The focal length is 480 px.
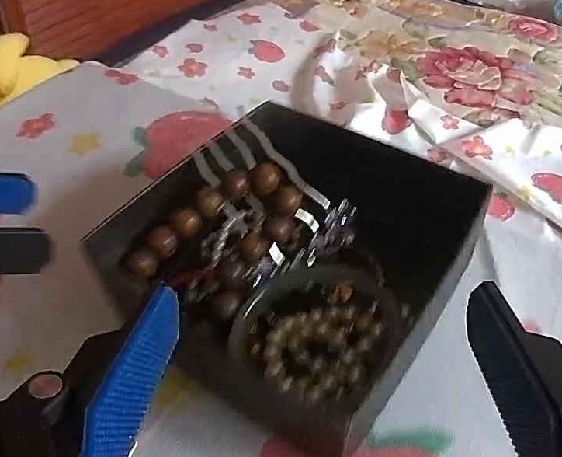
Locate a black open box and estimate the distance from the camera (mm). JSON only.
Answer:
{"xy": [418, 329], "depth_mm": 161}

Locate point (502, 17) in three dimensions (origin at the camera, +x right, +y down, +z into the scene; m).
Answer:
(0.594, -0.558, 1.097)

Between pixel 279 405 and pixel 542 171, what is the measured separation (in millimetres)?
695

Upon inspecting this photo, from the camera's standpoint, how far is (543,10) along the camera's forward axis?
157.7cm

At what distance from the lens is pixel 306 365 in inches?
7.53

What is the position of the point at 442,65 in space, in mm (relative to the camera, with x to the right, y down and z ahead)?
(350, -349, 953)

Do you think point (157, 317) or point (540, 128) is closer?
point (157, 317)

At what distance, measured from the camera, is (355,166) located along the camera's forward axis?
22.9 cm

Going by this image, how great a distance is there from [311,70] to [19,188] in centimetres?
78.9

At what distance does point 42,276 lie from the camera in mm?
246

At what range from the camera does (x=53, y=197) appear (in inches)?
11.53

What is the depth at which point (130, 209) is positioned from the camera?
0.20m

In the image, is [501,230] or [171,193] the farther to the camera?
[501,230]

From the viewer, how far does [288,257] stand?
211 millimetres

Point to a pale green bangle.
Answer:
(319, 329)

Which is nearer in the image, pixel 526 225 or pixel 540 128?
pixel 526 225

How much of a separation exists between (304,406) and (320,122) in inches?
5.70

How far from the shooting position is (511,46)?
3.295ft

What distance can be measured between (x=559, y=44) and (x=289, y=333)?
1166mm

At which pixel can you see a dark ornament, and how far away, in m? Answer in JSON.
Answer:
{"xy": [334, 225], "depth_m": 0.223}
